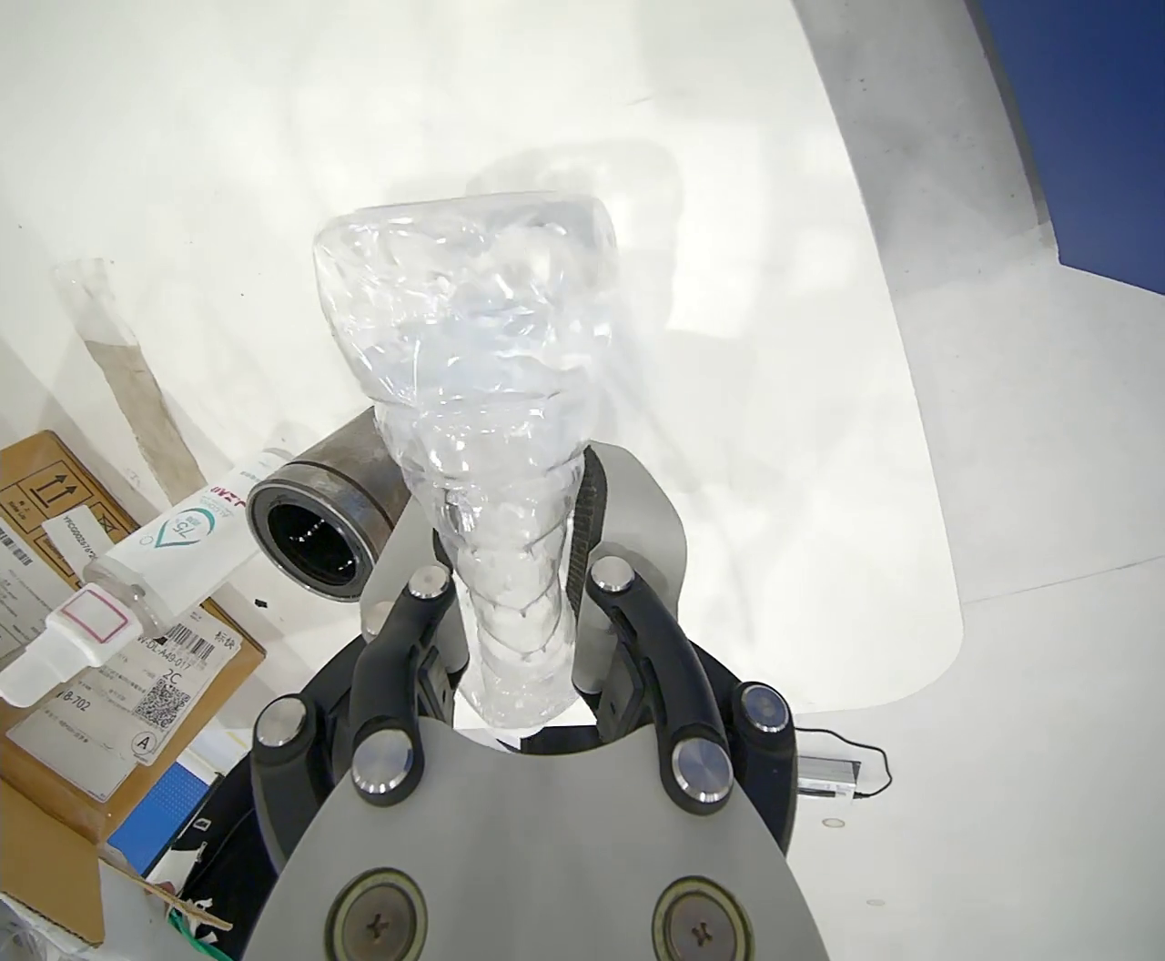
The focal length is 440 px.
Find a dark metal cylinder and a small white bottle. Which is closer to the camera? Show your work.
Dark metal cylinder: at (325, 515), depth ≈ 13.2 cm
Small white bottle: at (156, 575), depth ≈ 16.7 cm
Depths: 13.2 < 16.7
Closer to the camera: dark metal cylinder
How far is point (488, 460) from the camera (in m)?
0.09
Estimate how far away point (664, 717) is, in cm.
6.4
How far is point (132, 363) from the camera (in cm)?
22.9
